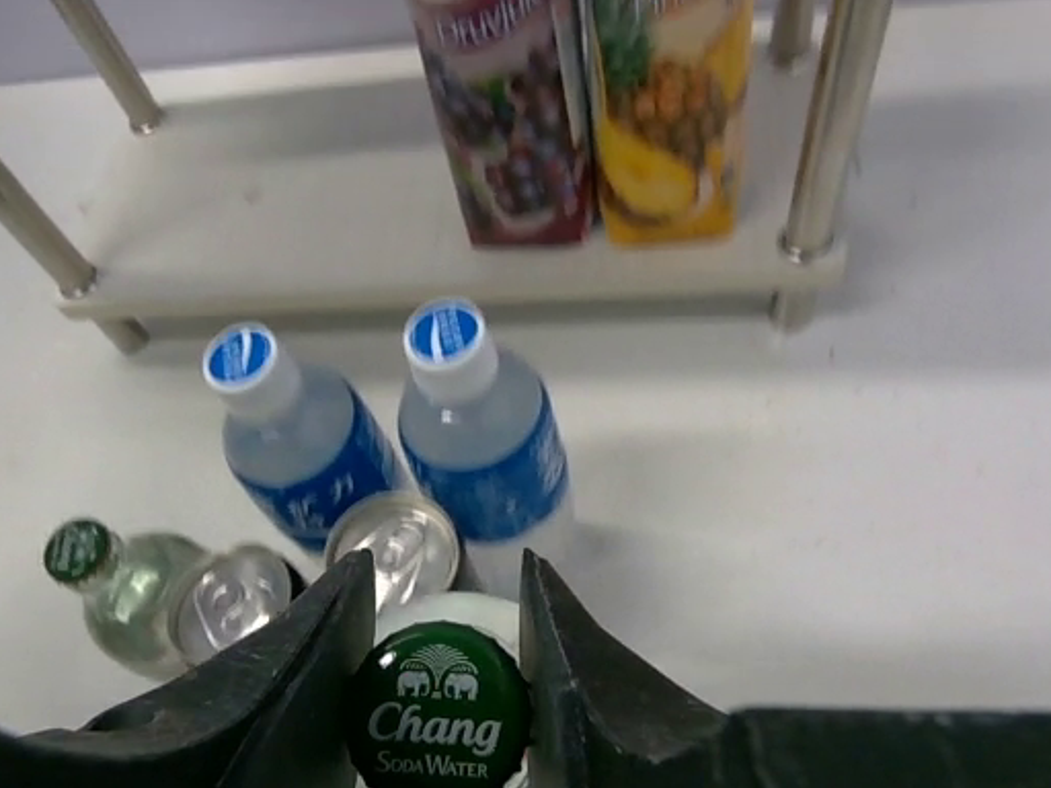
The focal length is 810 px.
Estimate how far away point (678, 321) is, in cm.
51.4
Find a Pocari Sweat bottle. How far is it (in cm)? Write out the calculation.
Location: (308, 450)
Opposite edges: (216, 339), (352, 503)
Apparent span = sqrt((352 - 216)**2 + (503 - 339)**2) = 213 px
True span ~ 8.7 cm
Distance from the camera = focal length * true span / apparent span = 810 * 8.7 / 213 = 33.1 cm
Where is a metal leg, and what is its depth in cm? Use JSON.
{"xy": [865, 29], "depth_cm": 32.5}
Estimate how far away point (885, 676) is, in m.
0.393
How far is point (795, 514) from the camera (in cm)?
44.1
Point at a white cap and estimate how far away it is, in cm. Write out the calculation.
Location: (450, 351)
Opposite edges: (433, 300), (466, 400)
Apparent span = sqrt((466 - 433)**2 + (400 - 300)**2) = 105 px
True span ~ 3.7 cm
Distance from the camera = focal length * true span / apparent span = 810 * 3.7 / 105 = 28.5 cm
